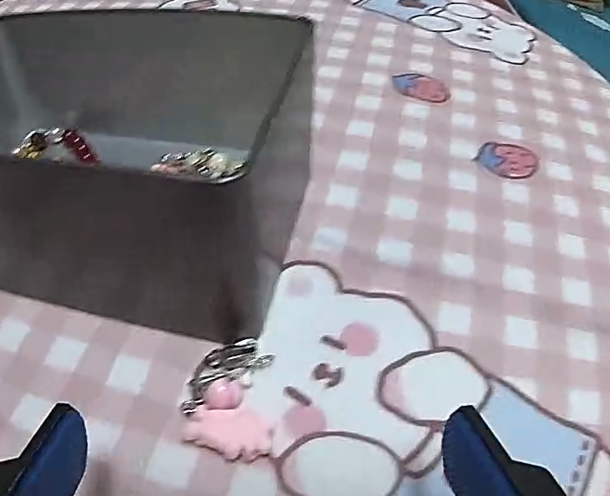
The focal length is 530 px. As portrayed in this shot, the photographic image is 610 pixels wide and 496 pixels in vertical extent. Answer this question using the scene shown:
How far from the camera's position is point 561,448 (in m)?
0.144

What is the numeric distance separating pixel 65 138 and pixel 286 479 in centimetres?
18.2

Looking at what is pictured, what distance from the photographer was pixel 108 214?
0.434 feet

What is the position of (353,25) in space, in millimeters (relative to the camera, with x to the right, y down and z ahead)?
(33, -143, 324)

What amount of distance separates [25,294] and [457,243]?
0.531 feet

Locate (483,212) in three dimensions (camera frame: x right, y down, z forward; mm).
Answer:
(73, -15, 212)

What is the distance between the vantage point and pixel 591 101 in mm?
281

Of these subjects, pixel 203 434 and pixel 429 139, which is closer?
pixel 203 434

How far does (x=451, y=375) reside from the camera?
162 millimetres

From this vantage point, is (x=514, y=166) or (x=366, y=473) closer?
(x=366, y=473)

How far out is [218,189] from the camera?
119 mm

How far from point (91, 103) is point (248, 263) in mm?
135

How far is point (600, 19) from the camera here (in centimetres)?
107.1

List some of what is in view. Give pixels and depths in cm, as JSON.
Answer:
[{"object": "pink checked tablecloth", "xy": [477, 245], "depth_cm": 20.0}]

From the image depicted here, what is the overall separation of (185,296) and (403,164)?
0.395ft

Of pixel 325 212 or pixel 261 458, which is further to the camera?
pixel 325 212

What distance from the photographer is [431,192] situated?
0.717 ft

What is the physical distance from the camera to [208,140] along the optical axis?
0.228 metres
